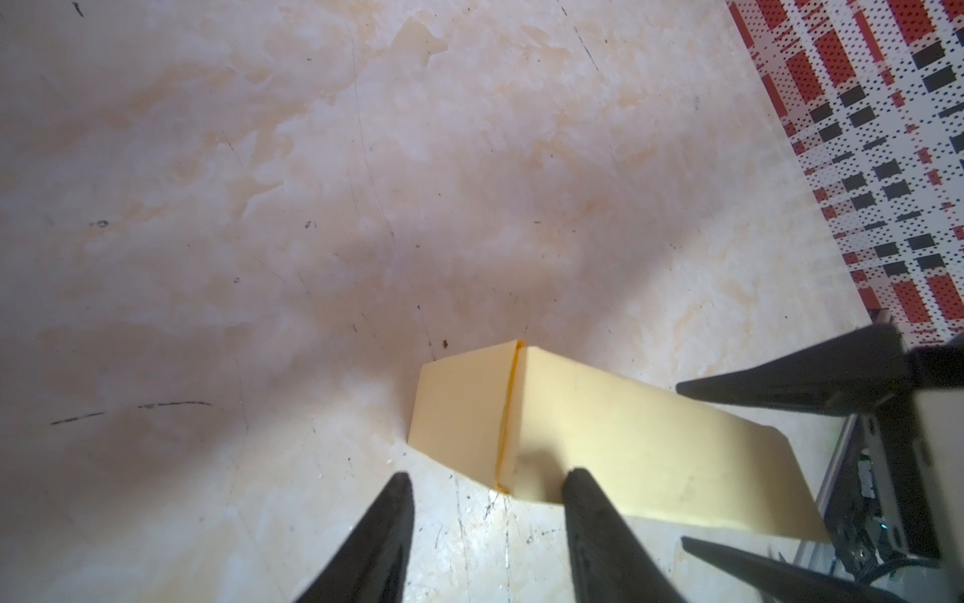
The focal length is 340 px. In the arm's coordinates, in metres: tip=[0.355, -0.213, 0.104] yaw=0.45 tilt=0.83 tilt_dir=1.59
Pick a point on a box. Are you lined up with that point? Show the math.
Box: at (625, 454)
Going straight down, the gripper lands at: (483, 492)
Error right in the picture ≈ 0.046 m
Error up in the picture ≈ 0.007 m
Picture right, in the arm's axes = (cos(yaw), sin(yaw)) = (cos(0.45), sin(0.45)) = (0.900, 0.435)
Picture up, in the arm's axes = (-sin(yaw), cos(yaw)) = (-0.435, 0.900)
Move = error right × picture right + error up × picture up = 0.046 × (0.900, 0.435) + 0.007 × (-0.435, 0.900) = (0.038, 0.026) m
Target = tip + move = (0.355, -0.213) + (0.038, 0.026) = (0.393, -0.187) m
Length of the move = √(0.038² + 0.026²) = 0.046 m
Lined up (within 0.02 m)? 0.046 ≥ 0.02, so no
